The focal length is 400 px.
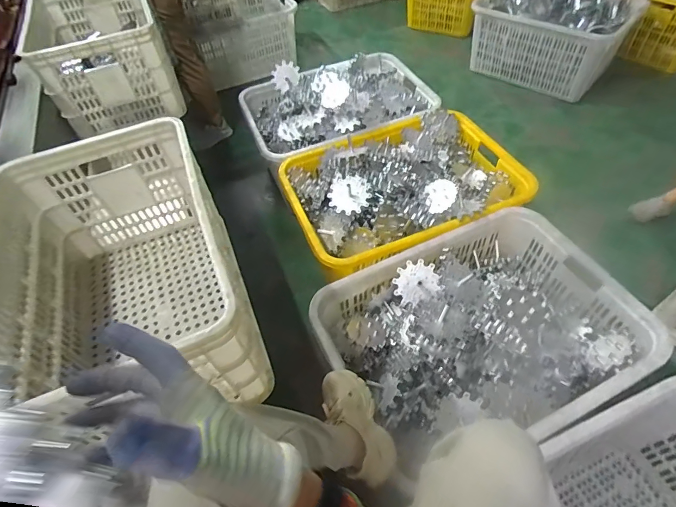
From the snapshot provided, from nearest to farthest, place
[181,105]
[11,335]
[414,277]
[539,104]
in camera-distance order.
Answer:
[11,335], [414,277], [181,105], [539,104]

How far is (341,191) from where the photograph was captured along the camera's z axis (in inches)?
52.95

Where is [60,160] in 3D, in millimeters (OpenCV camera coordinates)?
(-551, -185, 785)

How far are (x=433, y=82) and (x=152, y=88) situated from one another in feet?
6.025

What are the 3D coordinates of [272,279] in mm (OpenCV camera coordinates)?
(-269, 109, 1621)

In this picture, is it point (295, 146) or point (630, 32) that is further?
point (630, 32)

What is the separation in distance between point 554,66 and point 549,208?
805 millimetres

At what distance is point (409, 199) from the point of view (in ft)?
4.467

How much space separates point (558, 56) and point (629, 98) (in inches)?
21.59

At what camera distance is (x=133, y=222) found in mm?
915

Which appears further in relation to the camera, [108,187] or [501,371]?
[501,371]

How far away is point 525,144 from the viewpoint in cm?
202.2

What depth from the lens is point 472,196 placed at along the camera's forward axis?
55.77 inches

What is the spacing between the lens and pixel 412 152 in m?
1.442

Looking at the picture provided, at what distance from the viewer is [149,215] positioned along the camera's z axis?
0.932m

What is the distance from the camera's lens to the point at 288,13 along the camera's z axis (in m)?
2.423

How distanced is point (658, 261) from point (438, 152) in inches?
35.19

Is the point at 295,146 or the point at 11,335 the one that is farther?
the point at 295,146

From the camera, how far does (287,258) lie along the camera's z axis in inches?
68.29

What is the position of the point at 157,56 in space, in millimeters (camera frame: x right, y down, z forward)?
(-533, -584, 1171)

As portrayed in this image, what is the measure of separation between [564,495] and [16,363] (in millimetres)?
1312

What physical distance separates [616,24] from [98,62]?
2.290 m

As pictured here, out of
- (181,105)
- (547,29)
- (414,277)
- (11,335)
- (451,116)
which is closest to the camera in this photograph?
(11,335)
